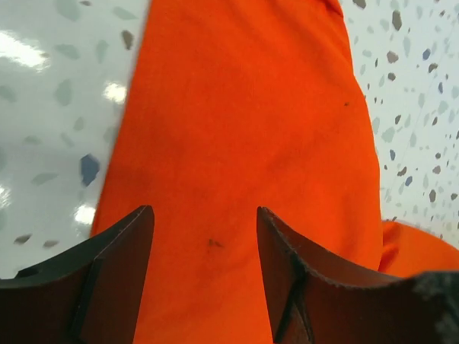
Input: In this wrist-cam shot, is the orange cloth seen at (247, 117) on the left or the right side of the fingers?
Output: Right
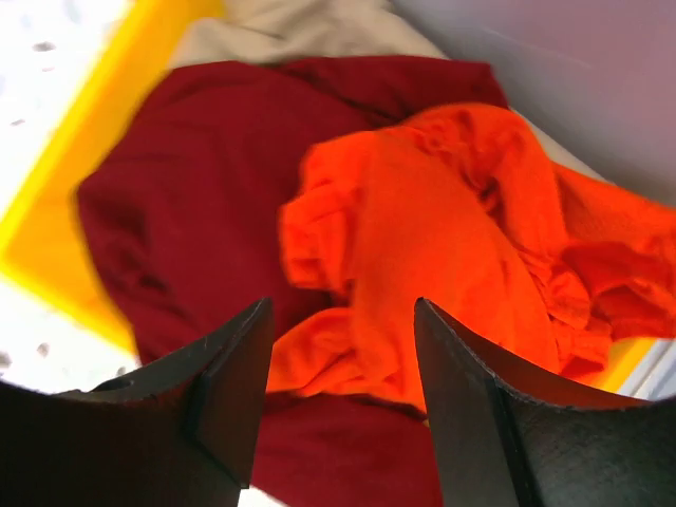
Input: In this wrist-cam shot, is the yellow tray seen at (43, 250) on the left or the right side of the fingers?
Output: Left
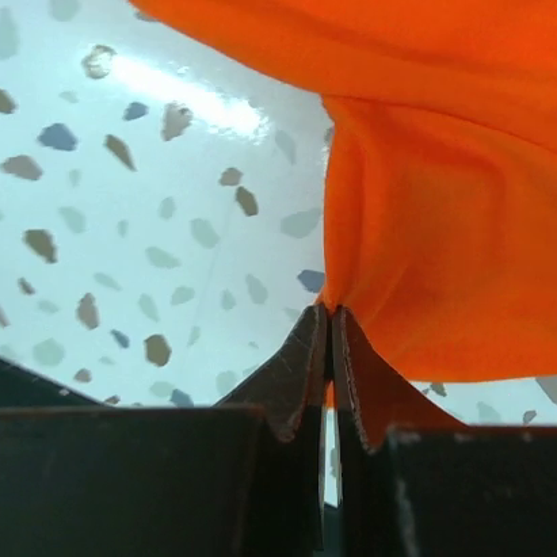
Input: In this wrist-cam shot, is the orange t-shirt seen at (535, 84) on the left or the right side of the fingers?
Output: Right
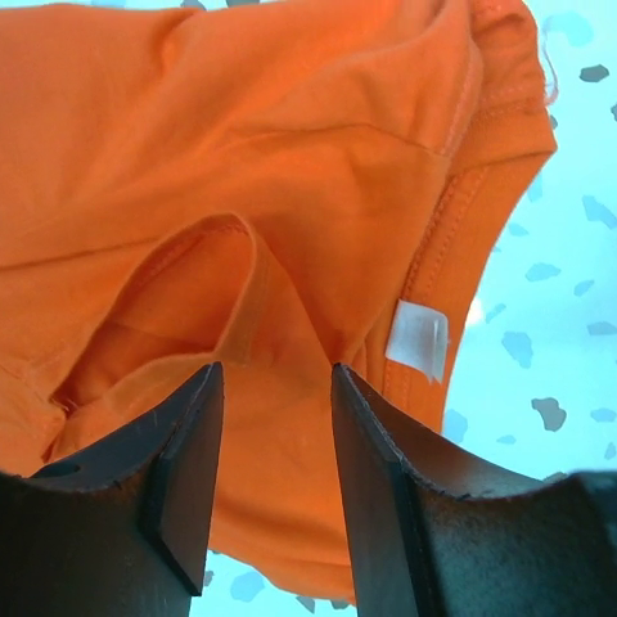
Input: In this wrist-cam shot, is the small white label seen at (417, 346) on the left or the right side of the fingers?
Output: Right
